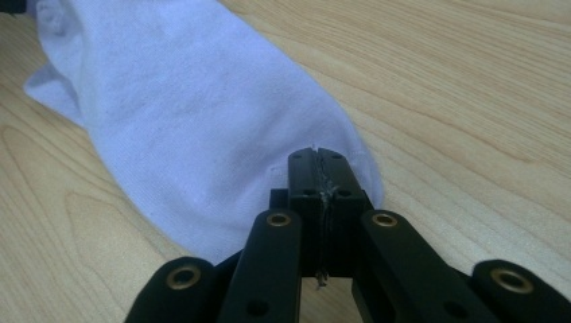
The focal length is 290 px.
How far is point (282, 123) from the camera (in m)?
0.104
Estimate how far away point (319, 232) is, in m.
0.076
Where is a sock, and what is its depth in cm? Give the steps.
Location: (193, 102)
Endpoints: (121, 187), (266, 42)
Size in the image = √((266 - 121)² + (187 - 42)²) = 205 px
True size ≈ 8.1 cm
Depth = focal length × true size / size in the image = 290 × 8.1 / 205 = 11.5 cm
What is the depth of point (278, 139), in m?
0.102
